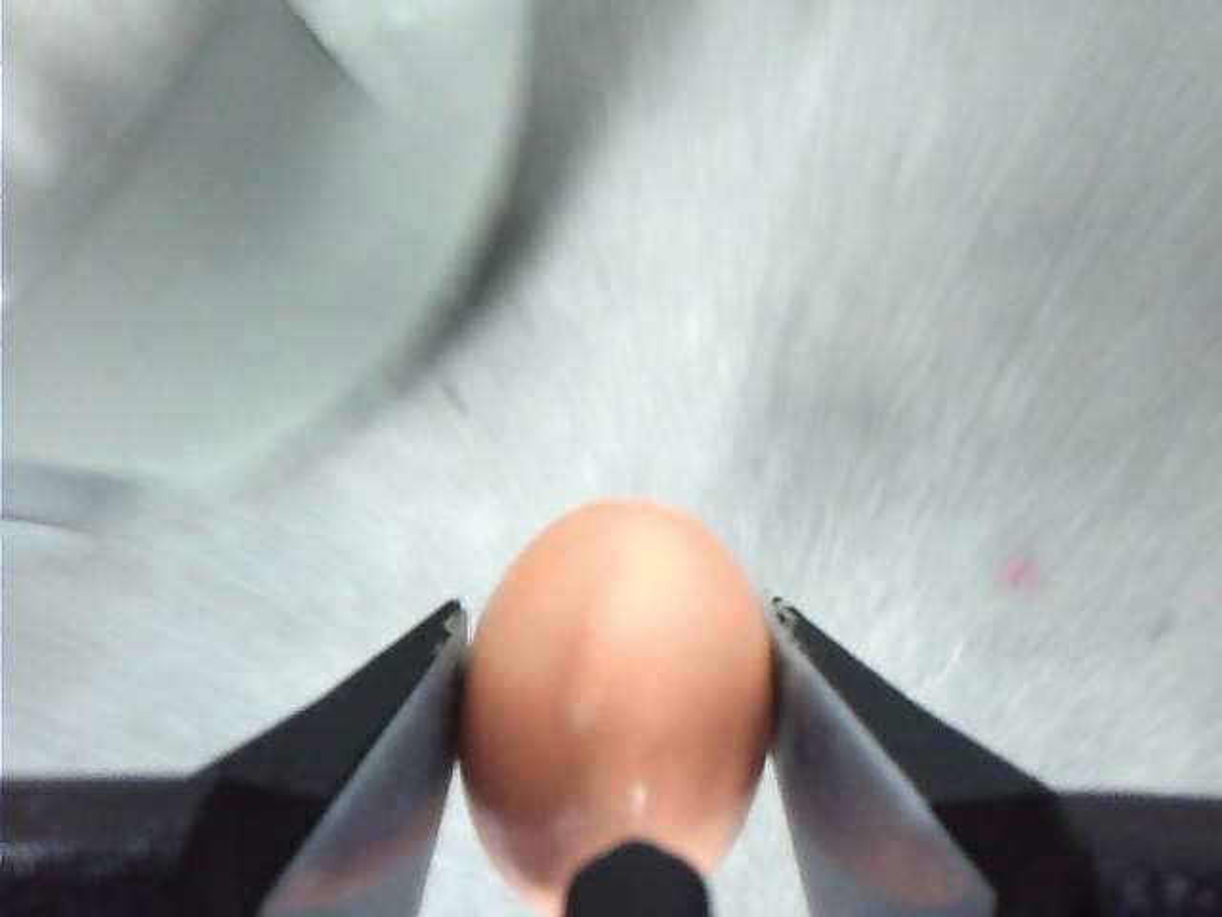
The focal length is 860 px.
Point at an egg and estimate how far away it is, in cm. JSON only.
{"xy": [617, 692], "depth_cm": 10.1}
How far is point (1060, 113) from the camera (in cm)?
22.7
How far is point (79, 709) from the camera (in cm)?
24.8
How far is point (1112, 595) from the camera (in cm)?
22.3
